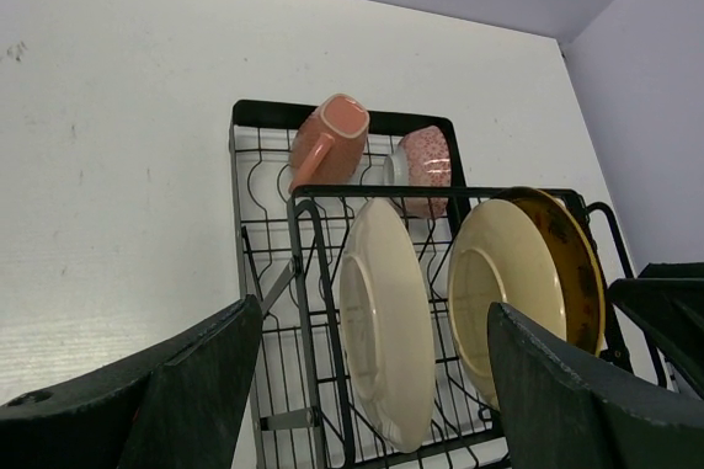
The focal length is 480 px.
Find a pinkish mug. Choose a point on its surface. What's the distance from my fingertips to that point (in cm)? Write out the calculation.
Where the fingertips would meet: pixel (372, 310), depth ≈ 14.9 cm
Pinkish mug: pixel (329, 142), depth ≈ 50.0 cm
Ahead = object depth − fingertip depth = 50.0 − 14.9 = 35.1 cm
Right of the fingertips ≈ -5.9 cm
Down from the fingertips ≈ -13.3 cm
Distance = √(ahead² + right² + down²) = √(35.1² + (-5.9)² + (-13.3)²) = 38.0 cm
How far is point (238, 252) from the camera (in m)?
0.51
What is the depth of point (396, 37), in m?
0.76
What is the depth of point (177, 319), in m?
0.50
